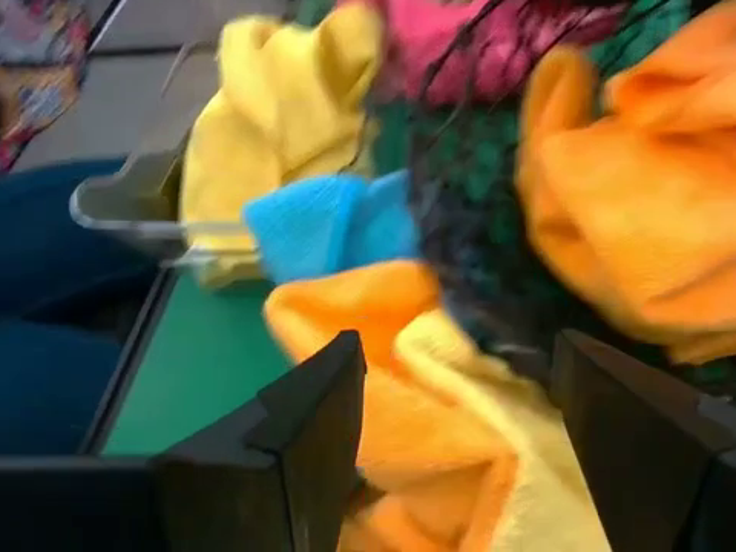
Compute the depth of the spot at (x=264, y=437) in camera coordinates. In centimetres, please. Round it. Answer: 6 cm
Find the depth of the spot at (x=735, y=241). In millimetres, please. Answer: 179 mm
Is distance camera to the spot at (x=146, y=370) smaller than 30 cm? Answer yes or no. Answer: no
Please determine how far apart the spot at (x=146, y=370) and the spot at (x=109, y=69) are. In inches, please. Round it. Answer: 86 in
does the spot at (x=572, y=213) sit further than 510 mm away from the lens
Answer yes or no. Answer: no
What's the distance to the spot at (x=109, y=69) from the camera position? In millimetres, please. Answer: 2146 mm
